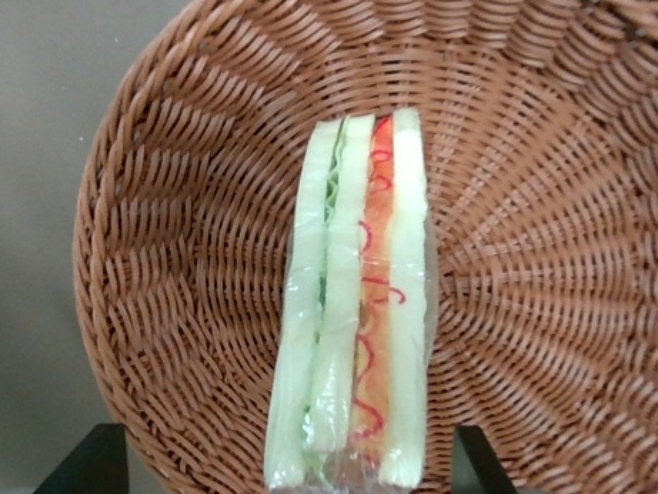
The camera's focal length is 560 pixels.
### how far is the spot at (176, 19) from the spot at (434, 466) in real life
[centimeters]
Close to 24.3 cm.

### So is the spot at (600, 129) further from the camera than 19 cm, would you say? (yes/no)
yes

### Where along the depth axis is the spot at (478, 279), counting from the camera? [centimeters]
The depth is 26.1 cm.

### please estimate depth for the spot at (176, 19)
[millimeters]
It's roughly 218 mm from the lens.

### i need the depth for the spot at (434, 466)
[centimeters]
Depth: 28.5 cm.

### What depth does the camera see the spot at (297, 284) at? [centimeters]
It's 20.1 cm away.

